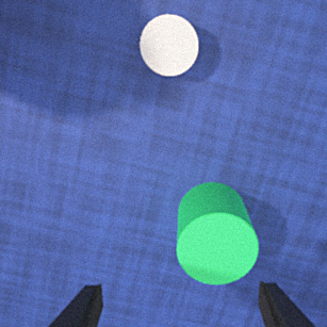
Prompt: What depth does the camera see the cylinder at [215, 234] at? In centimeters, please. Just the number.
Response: 16.2

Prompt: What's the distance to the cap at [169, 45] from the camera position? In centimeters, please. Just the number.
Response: 15.7

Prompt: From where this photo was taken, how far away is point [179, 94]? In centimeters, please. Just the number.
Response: 18.3

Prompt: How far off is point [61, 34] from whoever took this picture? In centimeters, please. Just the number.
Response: 17.8

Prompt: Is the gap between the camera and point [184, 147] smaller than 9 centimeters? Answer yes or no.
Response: no

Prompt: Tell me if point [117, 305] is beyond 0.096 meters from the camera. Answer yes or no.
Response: yes

